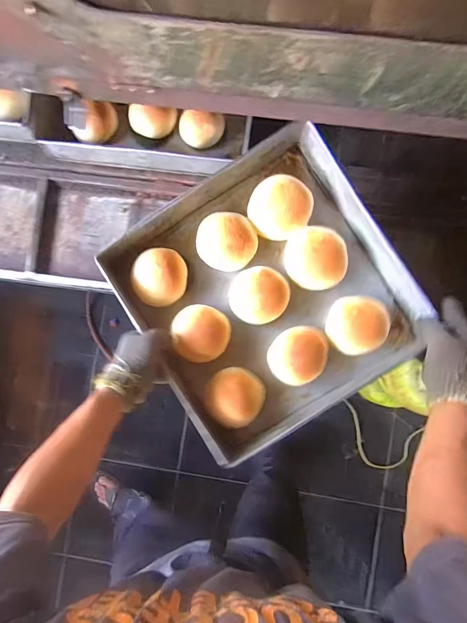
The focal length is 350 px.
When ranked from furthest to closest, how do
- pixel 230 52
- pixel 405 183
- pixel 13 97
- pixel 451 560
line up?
pixel 405 183
pixel 13 97
pixel 230 52
pixel 451 560

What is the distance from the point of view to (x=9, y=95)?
28.90 inches

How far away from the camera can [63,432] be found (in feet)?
1.373

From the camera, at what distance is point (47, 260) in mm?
777

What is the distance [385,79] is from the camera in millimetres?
466

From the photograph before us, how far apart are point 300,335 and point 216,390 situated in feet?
0.556

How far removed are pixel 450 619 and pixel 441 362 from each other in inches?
13.16

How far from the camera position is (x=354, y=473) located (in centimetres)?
135.3

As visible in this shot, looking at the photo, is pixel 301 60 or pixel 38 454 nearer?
pixel 38 454

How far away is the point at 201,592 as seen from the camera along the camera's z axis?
0.976 ft

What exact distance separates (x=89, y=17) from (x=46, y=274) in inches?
19.95

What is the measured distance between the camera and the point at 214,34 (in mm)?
426

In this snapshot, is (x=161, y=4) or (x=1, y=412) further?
(x=1, y=412)

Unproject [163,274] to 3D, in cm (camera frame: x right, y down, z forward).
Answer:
(-12.2, -5.5, 60.2)

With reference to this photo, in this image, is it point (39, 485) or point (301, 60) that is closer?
point (39, 485)

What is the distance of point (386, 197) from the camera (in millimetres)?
881

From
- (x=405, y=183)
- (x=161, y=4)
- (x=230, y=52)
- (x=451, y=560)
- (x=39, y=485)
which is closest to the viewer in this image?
(x=451, y=560)

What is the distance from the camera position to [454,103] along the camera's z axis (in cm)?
49.0

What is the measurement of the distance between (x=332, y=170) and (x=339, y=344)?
28.6 centimetres

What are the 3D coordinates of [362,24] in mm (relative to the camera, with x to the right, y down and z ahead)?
(126, -281, 409)

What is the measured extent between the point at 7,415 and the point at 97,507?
77.8 cm

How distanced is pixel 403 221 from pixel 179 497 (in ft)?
3.810

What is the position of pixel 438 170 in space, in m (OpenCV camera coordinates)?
(0.419, -0.280, 0.816)
